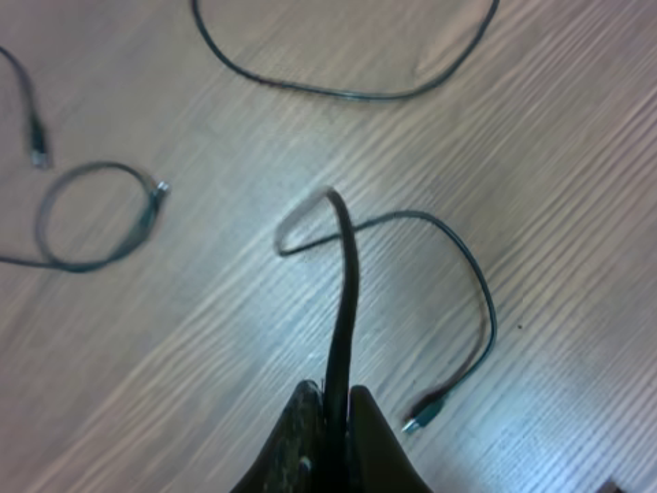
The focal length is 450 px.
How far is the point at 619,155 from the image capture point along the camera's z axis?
14.23 inches

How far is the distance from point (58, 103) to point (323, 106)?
242 millimetres

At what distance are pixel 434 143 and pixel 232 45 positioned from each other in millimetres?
198

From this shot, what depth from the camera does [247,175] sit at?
390 mm

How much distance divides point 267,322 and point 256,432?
0.313 feet

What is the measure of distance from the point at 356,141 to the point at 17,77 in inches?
12.47

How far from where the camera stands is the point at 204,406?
39.1cm

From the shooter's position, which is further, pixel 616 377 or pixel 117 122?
pixel 117 122

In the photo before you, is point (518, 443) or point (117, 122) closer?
point (518, 443)

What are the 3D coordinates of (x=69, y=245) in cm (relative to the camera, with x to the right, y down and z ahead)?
(-23.2, -0.1, 40.4)

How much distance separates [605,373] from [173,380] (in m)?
0.369

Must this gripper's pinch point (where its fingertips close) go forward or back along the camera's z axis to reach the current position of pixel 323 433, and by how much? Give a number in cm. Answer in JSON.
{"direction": "back", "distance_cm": 1.9}

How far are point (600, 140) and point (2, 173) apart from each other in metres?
0.529

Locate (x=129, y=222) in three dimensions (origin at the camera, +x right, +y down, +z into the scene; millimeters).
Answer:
(-176, -21, 399)

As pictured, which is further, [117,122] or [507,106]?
[117,122]

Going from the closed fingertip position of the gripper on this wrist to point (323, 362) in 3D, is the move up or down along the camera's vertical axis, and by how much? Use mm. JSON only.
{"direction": "down", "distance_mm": 64}

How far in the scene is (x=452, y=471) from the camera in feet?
1.218

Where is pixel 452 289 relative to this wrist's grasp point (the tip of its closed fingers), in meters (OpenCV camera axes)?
(0.102, 0.002, 0.278)

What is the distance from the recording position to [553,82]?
0.368 m

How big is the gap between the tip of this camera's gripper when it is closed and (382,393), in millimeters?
300

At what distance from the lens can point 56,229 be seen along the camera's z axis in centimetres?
40.5

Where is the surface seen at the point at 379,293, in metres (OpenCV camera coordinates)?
(0.044, 0.040, 0.379)

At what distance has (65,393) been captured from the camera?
40.2 centimetres

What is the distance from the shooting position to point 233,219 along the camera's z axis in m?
0.391

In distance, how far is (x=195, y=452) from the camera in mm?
391
